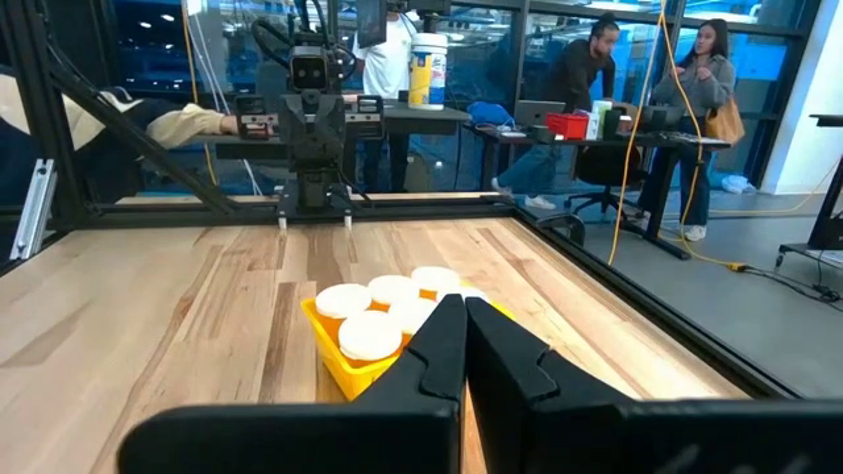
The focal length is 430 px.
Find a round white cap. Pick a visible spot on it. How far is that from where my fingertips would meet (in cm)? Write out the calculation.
Where the fingertips would meet: pixel (471, 311), depth: about 10.9 cm
Round white cap: pixel (393, 289), depth: about 36.9 cm
Forward = object depth - fingertip depth = 36.9 - 10.9 = 26.0 cm
Right of the fingertips: about -4.2 cm
Down from the fingertips: about 2.5 cm
Straight-line distance = sqrt(forward^2 + right^2 + down^2) = sqrt(26.0^2 + (-4.2)^2 + 2.5^2) = 26.5 cm
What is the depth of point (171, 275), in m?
0.521
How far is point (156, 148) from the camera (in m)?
0.661
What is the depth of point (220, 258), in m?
0.573
